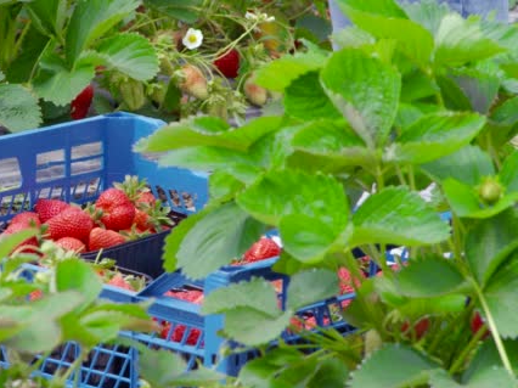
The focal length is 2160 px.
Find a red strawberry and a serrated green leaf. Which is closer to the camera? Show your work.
Red strawberry: pixel (71, 225), depth ≈ 207.4 cm
Serrated green leaf: pixel (364, 93), depth ≈ 132.7 cm
Comparison: 132.7 < 207.4
Answer: serrated green leaf
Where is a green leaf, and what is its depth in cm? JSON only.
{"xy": [398, 219], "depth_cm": 129.1}
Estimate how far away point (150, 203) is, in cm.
219.1
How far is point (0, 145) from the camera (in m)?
2.061
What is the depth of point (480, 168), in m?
1.342
